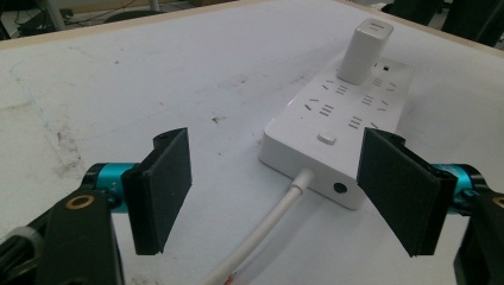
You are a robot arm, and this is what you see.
the charger span across:
2.8 cm
longest extent of the charger:
6.4 cm
lens-to-charger distance:
23.3 cm
camera range to the strip:
21.1 cm
